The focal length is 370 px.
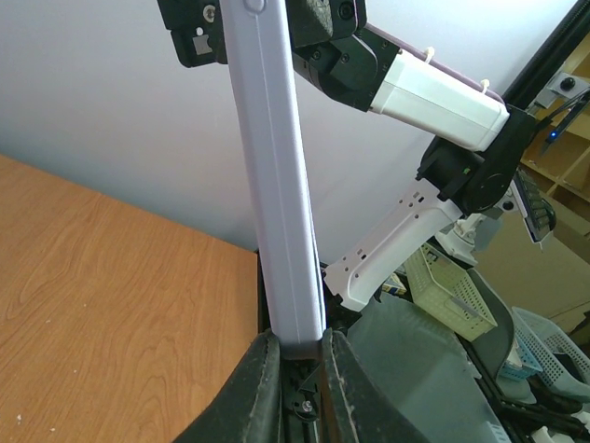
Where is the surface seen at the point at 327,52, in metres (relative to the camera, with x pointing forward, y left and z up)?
(0.260, -0.023, 0.121)

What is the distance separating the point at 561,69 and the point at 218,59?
767 millimetres

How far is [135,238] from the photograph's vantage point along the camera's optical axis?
630 mm

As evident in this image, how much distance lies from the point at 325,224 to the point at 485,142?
1.566ft

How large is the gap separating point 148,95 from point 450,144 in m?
0.522

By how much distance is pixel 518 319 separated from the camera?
1352 millimetres

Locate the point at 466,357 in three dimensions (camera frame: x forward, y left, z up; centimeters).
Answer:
(86.6, -40.9, -32.5)

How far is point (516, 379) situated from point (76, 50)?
138.3 centimetres

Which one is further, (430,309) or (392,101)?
(430,309)

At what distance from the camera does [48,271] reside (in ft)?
1.589

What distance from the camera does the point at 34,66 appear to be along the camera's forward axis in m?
0.616

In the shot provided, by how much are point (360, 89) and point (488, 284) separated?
95.9 cm

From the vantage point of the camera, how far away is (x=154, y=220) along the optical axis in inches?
27.42

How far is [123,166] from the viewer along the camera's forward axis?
716 mm

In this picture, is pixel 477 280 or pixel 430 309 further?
pixel 477 280

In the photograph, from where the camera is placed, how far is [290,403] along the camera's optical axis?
1.635 feet

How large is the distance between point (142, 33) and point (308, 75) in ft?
1.540

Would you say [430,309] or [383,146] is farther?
[430,309]

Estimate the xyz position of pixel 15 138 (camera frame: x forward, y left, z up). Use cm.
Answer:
(66.8, 52.1, 15.5)

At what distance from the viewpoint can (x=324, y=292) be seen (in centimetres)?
51.1

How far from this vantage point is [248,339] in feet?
1.870

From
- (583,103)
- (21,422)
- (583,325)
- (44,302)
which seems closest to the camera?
(21,422)

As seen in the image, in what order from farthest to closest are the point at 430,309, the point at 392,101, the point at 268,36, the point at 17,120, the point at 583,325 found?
1. the point at 583,325
2. the point at 430,309
3. the point at 17,120
4. the point at 392,101
5. the point at 268,36
